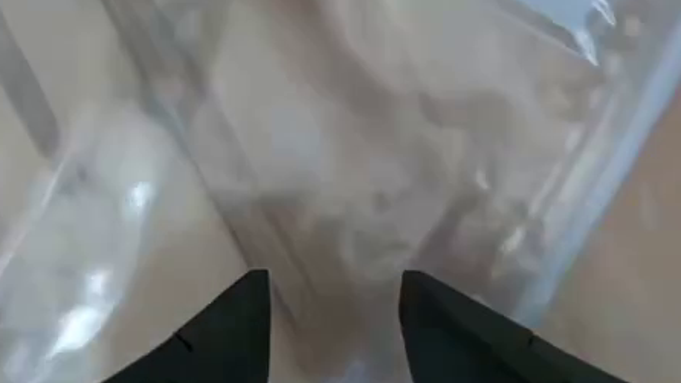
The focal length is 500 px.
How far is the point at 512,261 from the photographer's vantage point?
0.401 feet

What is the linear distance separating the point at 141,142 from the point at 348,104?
0.179 feet

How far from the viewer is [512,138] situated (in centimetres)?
12.4

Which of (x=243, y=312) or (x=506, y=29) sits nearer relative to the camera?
(x=243, y=312)

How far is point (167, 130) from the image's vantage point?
0.126 m

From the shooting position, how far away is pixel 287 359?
12.1cm

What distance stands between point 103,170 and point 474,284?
0.099 meters

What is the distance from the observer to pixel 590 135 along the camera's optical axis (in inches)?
4.88

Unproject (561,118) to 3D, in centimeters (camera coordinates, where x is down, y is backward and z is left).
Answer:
(-1.7, -12.4, -5.2)

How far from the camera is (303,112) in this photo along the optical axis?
125mm

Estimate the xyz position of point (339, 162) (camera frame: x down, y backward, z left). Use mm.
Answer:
(-7, -124, 1)

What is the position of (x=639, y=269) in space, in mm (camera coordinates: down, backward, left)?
(18, -122, -70)

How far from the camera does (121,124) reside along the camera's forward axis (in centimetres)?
12.6

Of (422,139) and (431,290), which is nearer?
(431,290)

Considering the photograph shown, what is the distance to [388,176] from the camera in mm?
124

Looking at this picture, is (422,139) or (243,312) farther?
(422,139)

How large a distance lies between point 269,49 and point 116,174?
0.169 ft

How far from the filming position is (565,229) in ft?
0.402

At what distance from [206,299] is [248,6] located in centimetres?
7.6

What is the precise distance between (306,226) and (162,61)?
5.7cm

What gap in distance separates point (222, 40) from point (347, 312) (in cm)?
7.6
